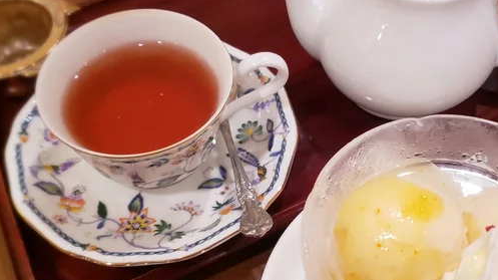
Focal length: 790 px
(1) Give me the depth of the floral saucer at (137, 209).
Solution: around 391 millimetres
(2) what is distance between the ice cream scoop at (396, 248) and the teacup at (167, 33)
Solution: around 173 millimetres
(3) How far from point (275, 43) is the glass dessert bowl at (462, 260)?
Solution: around 205 millimetres
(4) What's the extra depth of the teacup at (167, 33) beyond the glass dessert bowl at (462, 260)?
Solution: around 98 millimetres
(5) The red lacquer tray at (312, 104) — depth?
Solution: around 438 millimetres
